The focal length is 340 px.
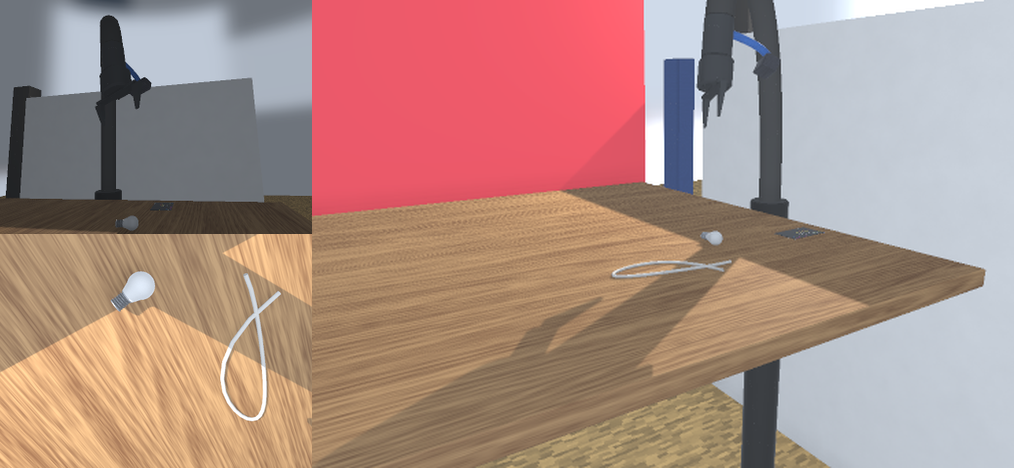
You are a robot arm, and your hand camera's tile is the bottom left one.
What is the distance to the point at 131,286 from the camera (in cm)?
29.3

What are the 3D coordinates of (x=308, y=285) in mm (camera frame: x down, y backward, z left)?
(-70, -364, -163)

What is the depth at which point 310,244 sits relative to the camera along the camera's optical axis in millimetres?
341

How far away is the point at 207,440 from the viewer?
0.44 m

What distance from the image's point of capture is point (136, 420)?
39.3 cm

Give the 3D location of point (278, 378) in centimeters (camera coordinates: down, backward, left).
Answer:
(3.3, -41.8, -14.9)

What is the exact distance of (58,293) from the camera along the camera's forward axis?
0.30 meters

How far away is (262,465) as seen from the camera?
0.49 meters

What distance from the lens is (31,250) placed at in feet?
0.91

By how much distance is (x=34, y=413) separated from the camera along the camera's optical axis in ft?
1.16

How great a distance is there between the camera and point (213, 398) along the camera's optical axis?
16.03 inches

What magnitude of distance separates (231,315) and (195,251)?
0.272 feet

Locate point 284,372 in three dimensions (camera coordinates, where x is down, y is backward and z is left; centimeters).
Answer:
(2.6, -41.6, -15.6)
